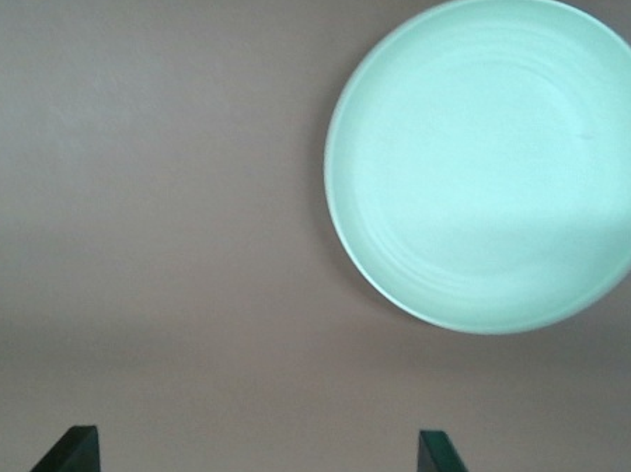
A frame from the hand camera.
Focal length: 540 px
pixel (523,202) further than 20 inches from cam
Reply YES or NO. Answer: NO.
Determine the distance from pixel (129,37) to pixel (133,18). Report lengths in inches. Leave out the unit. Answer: 0.5
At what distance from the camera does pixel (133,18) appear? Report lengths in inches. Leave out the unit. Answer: 15.4
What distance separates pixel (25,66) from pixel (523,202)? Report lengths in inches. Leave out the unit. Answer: 15.0
